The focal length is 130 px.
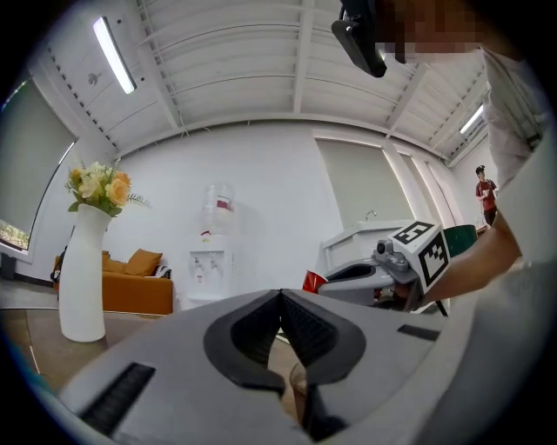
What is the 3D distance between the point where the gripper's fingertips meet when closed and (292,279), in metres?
1.049

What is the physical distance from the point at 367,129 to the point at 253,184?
104.13 inches

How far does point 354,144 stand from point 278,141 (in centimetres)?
146.9

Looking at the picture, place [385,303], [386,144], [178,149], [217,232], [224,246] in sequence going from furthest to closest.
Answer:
[386,144] > [178,149] > [217,232] > [224,246] > [385,303]

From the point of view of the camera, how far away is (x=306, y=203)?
1.327 metres

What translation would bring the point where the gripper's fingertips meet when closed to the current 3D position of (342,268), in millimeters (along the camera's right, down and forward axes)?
(98, 25, 92)

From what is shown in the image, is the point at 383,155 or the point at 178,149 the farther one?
the point at 383,155

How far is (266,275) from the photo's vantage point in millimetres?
1060

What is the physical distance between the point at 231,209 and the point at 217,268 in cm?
49.0

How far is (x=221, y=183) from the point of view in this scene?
1058mm

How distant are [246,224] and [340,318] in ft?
3.981

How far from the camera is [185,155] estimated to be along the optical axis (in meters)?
1.598

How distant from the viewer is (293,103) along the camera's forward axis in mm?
1579

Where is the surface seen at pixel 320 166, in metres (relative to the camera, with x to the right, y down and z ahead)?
(0.519, -0.704, 1.537)

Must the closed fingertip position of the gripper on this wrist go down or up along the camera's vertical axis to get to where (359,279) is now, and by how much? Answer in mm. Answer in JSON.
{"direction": "down", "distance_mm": 24}

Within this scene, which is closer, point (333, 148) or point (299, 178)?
point (299, 178)

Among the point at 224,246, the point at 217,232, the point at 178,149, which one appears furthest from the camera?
the point at 178,149

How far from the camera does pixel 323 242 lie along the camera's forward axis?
3.658 ft

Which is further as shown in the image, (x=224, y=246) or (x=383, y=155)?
(x=383, y=155)

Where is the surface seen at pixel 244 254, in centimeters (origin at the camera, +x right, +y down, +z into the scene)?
(-30.1, 28.2, 111.7)

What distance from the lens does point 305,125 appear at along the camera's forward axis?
189.6 cm

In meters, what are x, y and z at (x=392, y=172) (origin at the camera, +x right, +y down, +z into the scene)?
(2.021, -0.897, 1.847)

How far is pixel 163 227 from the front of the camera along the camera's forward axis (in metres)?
1.177

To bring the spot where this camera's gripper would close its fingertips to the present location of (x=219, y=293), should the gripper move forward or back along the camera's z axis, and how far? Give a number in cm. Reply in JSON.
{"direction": "forward", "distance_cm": 60.4}

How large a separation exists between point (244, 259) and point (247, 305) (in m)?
1.098

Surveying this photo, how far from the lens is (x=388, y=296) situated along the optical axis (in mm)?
130

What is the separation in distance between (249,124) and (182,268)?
2.267 m
